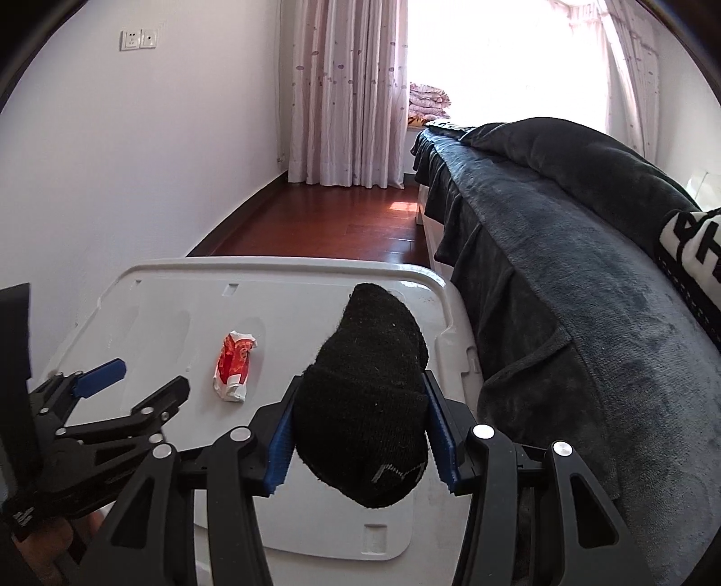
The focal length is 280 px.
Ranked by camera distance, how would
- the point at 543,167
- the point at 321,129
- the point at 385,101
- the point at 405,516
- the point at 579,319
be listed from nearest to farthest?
the point at 579,319 → the point at 405,516 → the point at 543,167 → the point at 385,101 → the point at 321,129

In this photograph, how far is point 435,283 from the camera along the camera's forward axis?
384 millimetres

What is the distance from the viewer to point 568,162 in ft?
1.090

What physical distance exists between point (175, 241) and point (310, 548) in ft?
3.573

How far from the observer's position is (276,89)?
1.336m

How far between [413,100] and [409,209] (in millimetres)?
864

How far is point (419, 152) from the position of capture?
0.943 meters

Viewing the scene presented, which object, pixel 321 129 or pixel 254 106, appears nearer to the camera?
pixel 254 106

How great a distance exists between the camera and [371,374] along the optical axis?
0.303 ft

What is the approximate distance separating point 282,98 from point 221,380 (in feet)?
6.413

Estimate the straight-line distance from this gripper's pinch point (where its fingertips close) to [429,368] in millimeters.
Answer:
172

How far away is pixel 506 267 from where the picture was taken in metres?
0.253

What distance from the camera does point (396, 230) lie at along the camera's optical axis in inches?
52.25

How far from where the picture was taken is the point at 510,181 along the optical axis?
0.353m

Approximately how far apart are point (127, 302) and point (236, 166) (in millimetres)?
1151

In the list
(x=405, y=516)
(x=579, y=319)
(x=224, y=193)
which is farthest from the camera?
(x=224, y=193)

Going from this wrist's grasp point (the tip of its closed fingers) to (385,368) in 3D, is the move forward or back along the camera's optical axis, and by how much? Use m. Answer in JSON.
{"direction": "back", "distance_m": 0.033}

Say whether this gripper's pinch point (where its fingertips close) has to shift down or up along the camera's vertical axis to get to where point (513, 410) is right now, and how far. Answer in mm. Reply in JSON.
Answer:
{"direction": "down", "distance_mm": 45}

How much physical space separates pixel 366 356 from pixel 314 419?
2.9cm

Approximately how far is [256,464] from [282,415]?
0.023 metres

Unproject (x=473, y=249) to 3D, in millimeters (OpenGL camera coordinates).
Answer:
(152, 87, -354)

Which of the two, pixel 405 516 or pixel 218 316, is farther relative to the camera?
pixel 218 316

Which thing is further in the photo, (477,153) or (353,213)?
(353,213)

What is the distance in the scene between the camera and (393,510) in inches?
6.99

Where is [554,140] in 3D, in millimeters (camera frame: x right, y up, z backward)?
(351, 316, -342)

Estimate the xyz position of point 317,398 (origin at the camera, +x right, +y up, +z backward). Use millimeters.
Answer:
(-15, -28, -86)

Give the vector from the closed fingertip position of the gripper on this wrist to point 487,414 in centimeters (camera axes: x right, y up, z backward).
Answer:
(10.8, -5.3, -8.6)
